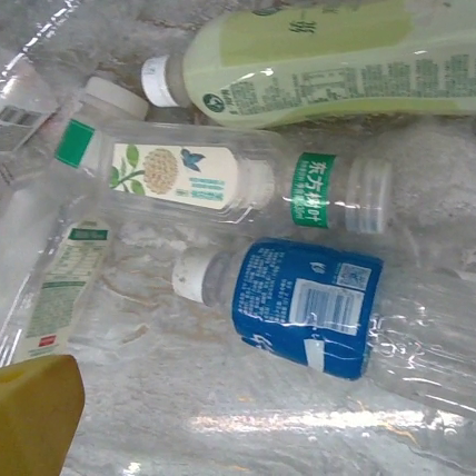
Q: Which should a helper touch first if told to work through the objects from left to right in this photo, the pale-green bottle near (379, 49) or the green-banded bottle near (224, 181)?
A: The green-banded bottle.
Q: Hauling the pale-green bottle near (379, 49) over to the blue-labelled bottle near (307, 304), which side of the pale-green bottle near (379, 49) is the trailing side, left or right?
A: Right.
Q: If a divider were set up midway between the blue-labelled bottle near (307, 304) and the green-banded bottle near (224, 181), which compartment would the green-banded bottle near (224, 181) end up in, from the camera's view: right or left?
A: Left.
